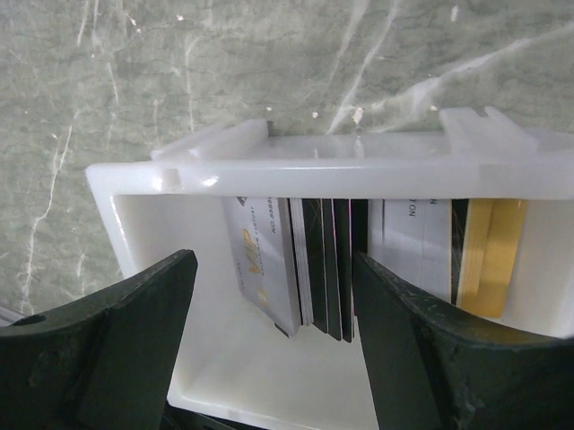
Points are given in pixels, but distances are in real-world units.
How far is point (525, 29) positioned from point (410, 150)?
0.194ft

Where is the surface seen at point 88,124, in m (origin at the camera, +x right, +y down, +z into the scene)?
(-0.119, -0.055, 0.209)

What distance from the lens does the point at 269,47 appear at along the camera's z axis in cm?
15.9

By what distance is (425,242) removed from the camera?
0.466 feet

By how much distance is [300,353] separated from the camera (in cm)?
17.9

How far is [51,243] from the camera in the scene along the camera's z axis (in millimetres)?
269

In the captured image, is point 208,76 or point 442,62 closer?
point 442,62

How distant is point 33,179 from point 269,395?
21.7 cm

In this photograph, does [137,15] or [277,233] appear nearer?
[277,233]

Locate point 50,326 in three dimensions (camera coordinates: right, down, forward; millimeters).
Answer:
(-44, 21, 65)

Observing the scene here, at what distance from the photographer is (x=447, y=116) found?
0.143m

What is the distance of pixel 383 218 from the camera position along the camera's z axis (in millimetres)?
140

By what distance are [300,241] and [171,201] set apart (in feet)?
0.190

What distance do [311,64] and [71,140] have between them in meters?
0.160

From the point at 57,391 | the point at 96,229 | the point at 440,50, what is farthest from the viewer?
the point at 96,229

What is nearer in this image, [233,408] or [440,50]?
[440,50]

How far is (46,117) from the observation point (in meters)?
0.216

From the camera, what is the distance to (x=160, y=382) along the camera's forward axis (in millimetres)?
106

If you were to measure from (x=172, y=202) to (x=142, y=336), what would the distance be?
6.9 cm

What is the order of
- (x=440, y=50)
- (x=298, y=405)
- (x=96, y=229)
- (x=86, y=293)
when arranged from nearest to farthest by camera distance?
1. (x=440, y=50)
2. (x=298, y=405)
3. (x=96, y=229)
4. (x=86, y=293)

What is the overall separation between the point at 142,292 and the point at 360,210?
0.282ft

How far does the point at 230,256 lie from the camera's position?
0.586 feet

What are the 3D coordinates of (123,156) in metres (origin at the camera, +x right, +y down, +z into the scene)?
(-0.098, -0.037, 0.210)
